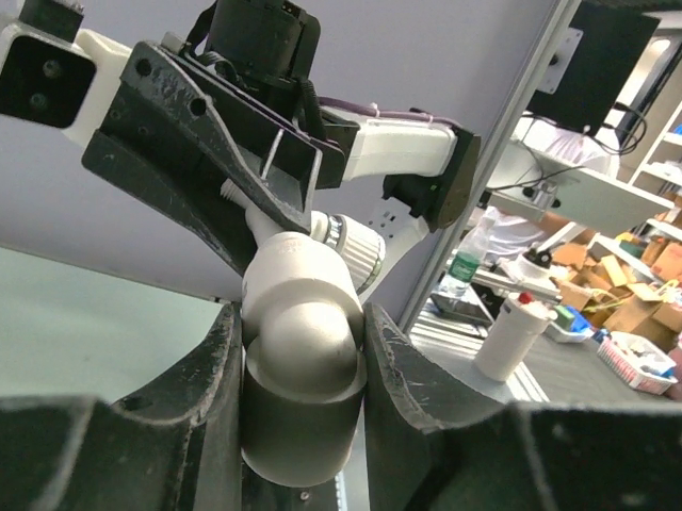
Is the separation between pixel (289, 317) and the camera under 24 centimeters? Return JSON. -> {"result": true}
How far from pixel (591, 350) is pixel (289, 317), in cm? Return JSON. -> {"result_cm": 380.4}
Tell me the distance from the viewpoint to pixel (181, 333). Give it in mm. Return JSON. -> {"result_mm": 701}
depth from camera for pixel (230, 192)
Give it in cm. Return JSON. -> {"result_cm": 23.1}
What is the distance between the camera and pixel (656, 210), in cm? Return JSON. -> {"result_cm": 97.0}
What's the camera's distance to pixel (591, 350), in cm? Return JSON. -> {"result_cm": 338.4}
